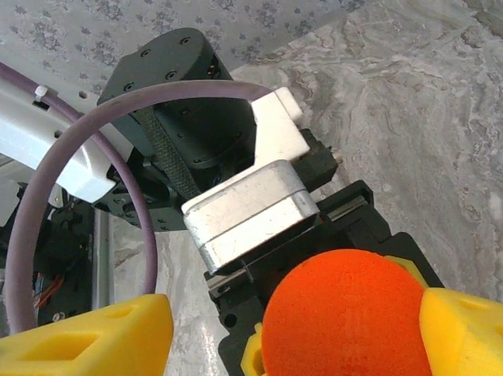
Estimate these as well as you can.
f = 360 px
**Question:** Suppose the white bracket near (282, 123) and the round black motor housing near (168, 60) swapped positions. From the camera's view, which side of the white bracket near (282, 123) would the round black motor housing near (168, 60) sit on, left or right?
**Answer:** right

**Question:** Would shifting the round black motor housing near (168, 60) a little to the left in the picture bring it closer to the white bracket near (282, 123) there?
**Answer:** no

